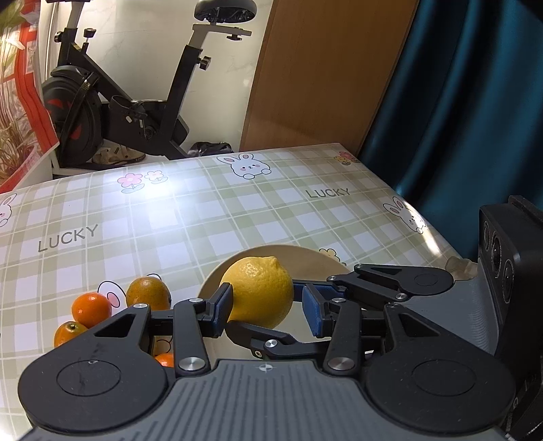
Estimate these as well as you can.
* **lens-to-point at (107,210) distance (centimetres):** 29.4
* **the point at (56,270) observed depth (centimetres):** 21.3
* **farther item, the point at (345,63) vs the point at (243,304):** point at (345,63)
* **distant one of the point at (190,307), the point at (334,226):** point at (334,226)
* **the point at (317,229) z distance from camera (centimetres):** 35.3
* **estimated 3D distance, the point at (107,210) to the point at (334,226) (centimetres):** 32.3
